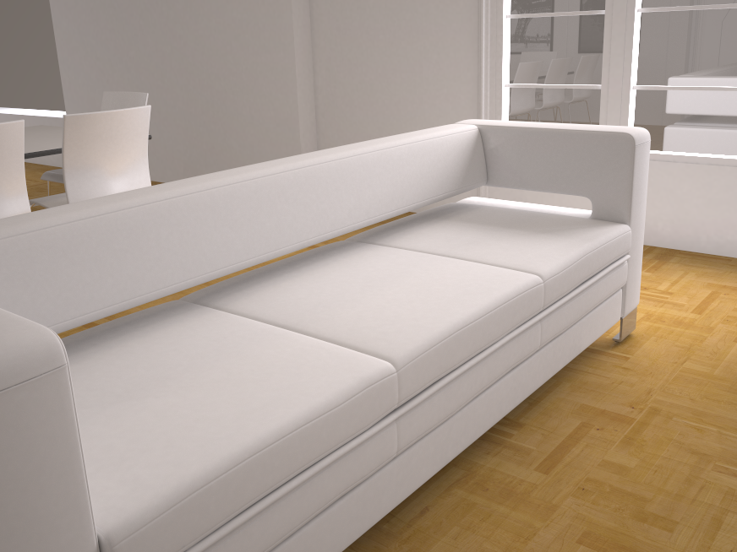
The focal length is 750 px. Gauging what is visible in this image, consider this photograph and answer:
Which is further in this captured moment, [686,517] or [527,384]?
[527,384]

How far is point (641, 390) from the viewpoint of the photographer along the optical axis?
2.64 m

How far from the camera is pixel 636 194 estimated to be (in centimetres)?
282

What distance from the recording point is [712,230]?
13.4 feet

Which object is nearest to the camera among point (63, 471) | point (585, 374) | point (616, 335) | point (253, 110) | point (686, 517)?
point (63, 471)

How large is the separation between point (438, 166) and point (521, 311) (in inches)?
34.7

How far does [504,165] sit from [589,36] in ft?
5.36

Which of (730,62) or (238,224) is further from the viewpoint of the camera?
(730,62)

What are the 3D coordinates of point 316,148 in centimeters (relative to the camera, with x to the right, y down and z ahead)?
(-40, -97, 571)

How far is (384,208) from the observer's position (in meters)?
2.61

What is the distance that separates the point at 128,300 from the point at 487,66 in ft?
11.0

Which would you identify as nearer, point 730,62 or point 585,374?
point 585,374

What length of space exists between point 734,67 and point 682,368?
1.90m

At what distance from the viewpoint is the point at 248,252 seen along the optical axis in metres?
2.14

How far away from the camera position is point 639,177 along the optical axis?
282cm

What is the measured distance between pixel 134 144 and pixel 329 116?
207cm

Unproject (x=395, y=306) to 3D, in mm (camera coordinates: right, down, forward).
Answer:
(71, 82, 2015)

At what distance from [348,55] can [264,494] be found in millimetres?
4338

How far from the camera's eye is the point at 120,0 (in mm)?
6444

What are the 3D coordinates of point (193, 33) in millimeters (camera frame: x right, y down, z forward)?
(-1413, -1957, 5976)

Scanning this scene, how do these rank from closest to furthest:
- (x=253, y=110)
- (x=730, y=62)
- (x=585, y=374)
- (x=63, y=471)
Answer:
(x=63, y=471), (x=585, y=374), (x=730, y=62), (x=253, y=110)

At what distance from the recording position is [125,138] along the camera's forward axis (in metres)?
3.68

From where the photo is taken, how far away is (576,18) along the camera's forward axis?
426cm
